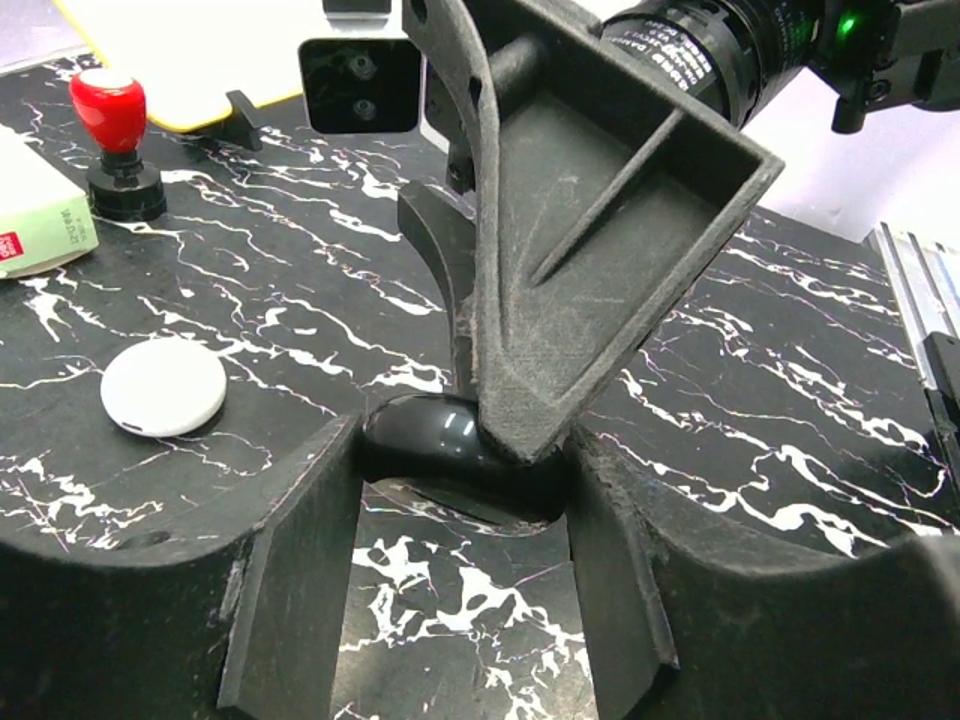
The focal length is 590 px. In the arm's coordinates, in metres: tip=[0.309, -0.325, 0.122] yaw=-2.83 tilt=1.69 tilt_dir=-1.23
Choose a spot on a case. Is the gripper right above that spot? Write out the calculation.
Case: at (428, 435)
Spot straight below the gripper: (461, 438)
Error right in the image: about -0.011 m
Error up in the image: about -0.023 m
Image right, in the arm's axes = (cos(yaw), sin(yaw)) = (cos(-2.83), sin(-2.83)) = (-0.952, -0.307)
Image up, in the arm's axes = (-sin(yaw), cos(yaw)) = (0.307, -0.952)
Move = error right * image right + error up * image up = -0.011 * (-0.952, -0.307) + (-0.023) * (0.307, -0.952) = (0.003, 0.025) m
Target = tip + move = (0.309, -0.325) + (0.003, 0.025) = (0.312, -0.300) m
Distance to move = sqrt(0.003^2 + 0.025^2) = 0.025 m
Lined up (within 0.02 m)? 0.025 >= 0.02, so no
